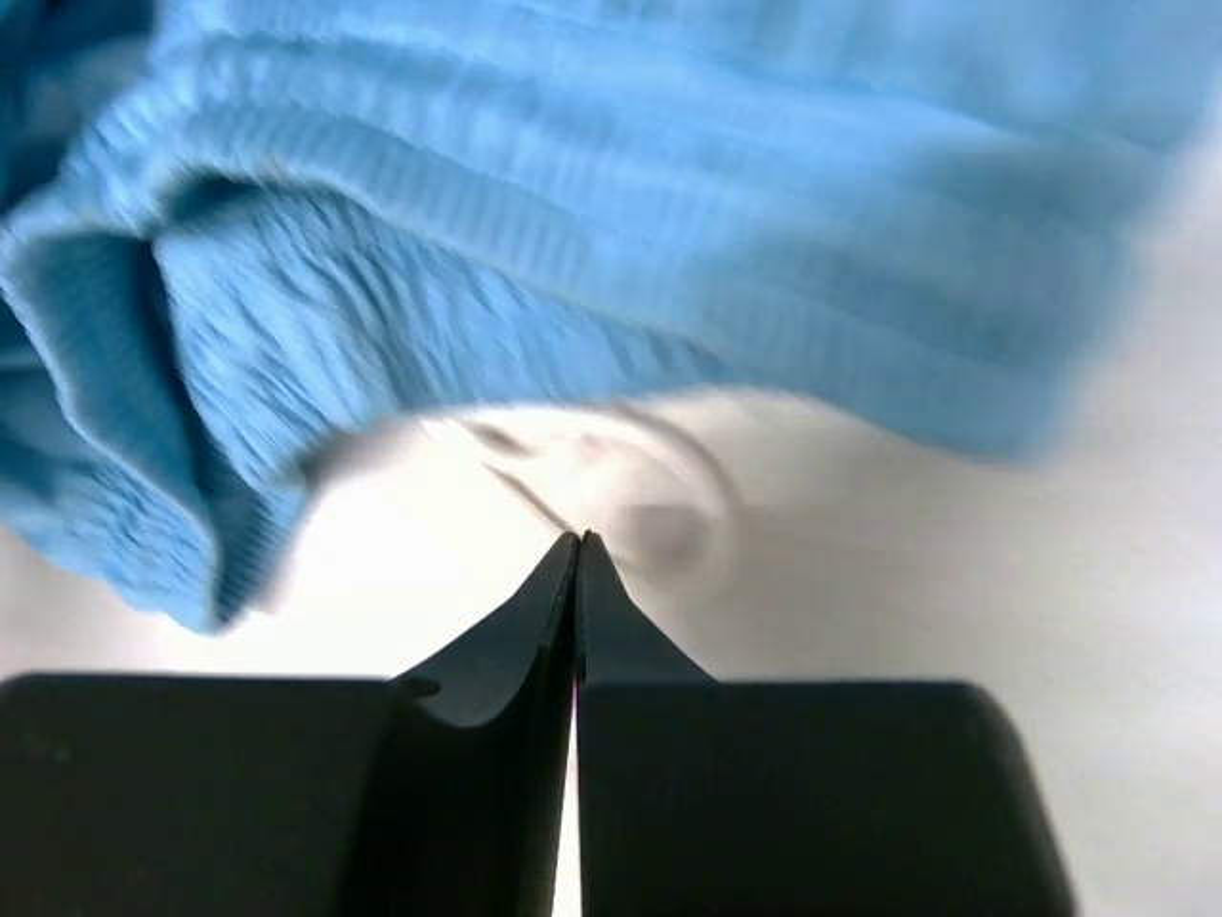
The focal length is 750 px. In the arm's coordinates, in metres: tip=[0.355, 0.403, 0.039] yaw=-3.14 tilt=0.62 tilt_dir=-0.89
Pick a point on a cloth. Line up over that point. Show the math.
Cloth: at (302, 220)
Where the gripper would land: (624, 508)
Offset right in the image ≈ -0.057 m
Offset up in the image ≈ 0.061 m
Image right, in the arm's axes = (cos(yaw), sin(yaw)) = (cos(-3.14), sin(-3.14)) = (-1.000, -0.002)
Image up, in the arm's axes = (-sin(yaw), cos(yaw)) = (0.002, -1.000)
Move = offset right · image right + offset up · image up = -0.057 · (-1.000, -0.002) + 0.061 · (0.002, -1.000) = (0.057, -0.061) m
New position = tip + move = (0.355, 0.403) + (0.057, -0.061) = (0.412, 0.342) m
Length of the move = √(0.057² + (-0.061)²) = 0.083 m
Already lined up (within 0.02 m)? 0.083 ≥ 0.02, so no
